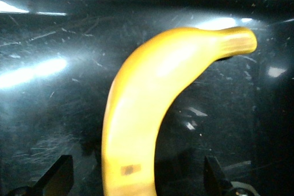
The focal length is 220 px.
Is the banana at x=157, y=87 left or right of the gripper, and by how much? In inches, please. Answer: 0.5 right
